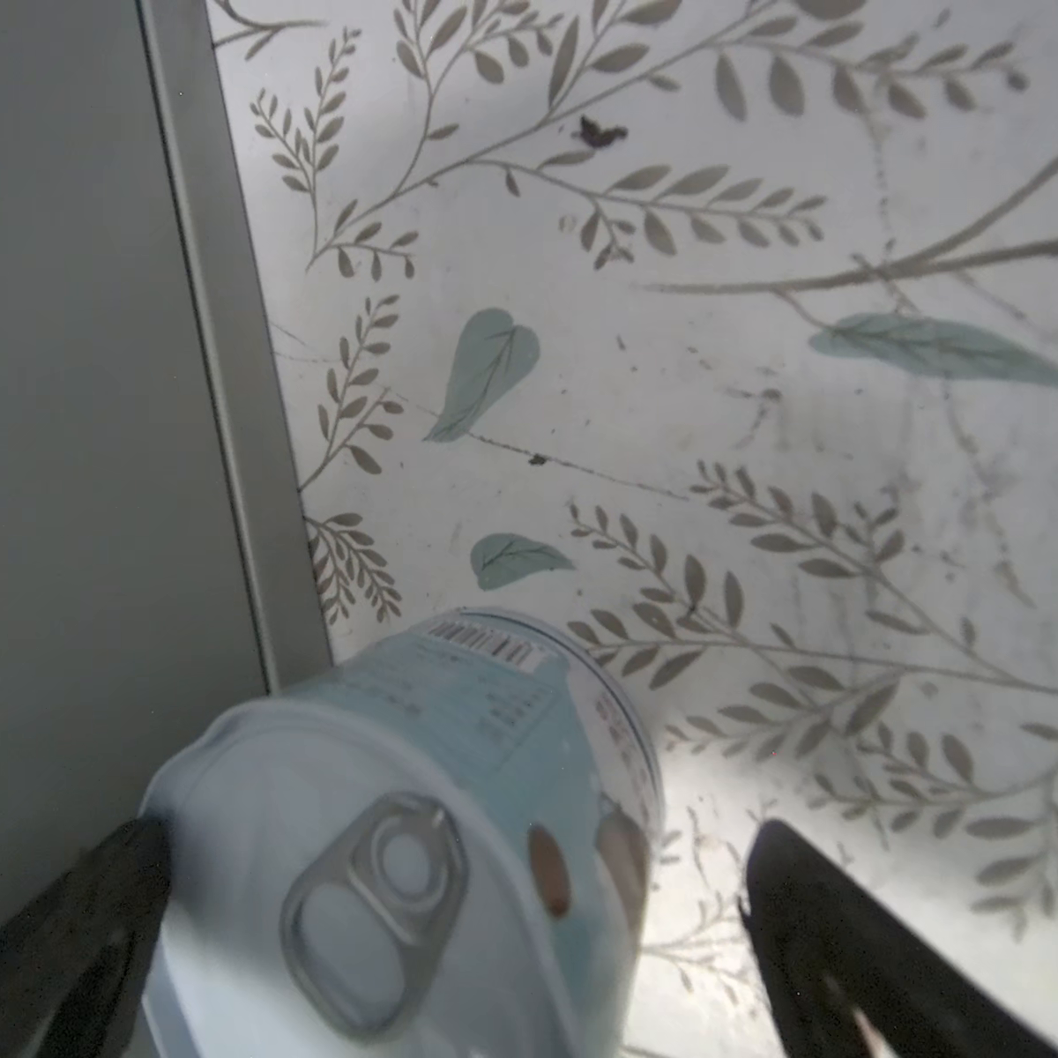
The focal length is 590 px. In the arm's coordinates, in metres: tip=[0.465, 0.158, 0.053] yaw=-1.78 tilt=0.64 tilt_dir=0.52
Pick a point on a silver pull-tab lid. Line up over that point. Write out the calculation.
Silver pull-tab lid: at (411, 805)
Going straight down, the gripper lands at: (450, 854)
Offset right in the picture ≈ 0.004 m
Offset up in the picture ≈ 0.016 m
Picture right, in the arm's axes = (cos(yaw), sin(yaw)) = (cos(-1.78), sin(-1.78)) = (-0.208, -0.978)
Picture up, in the arm's axes = (-sin(yaw), cos(yaw)) = (0.978, -0.208)
Move = offset right × picture right + offset up × picture up = 0.004 × (-0.208, -0.978) + 0.016 × (0.978, -0.208) = (0.015, -0.007) m
Target = tip + move = (0.465, 0.158) + (0.015, -0.007) = (0.480, 0.151) m
Distance to move = √(0.015² + (-0.007)²) = 0.017 m
Lined up already (within 0.02 m)? 0.017 < 0.02, so yes
